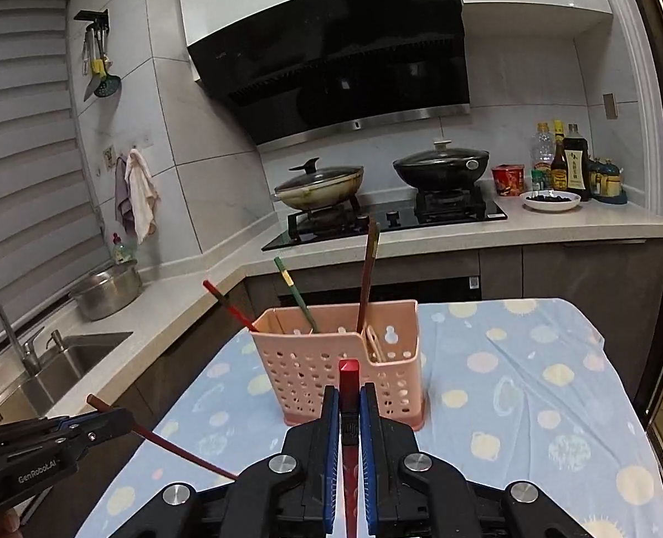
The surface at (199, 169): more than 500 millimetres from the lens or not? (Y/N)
Y.
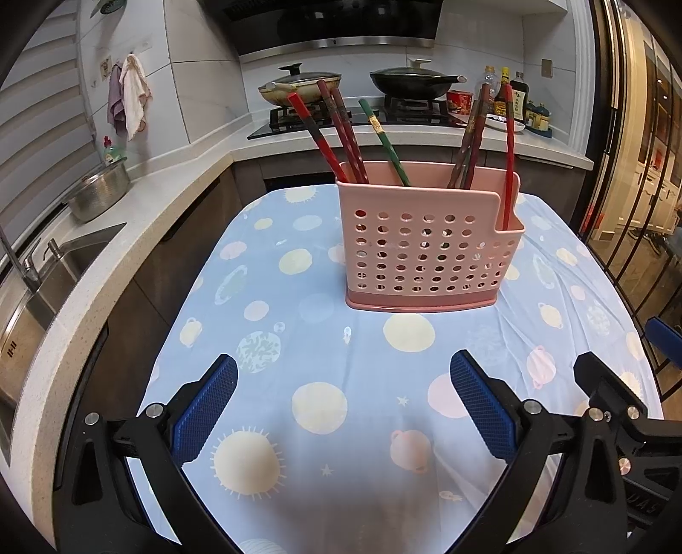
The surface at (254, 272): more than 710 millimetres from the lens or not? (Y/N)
N.
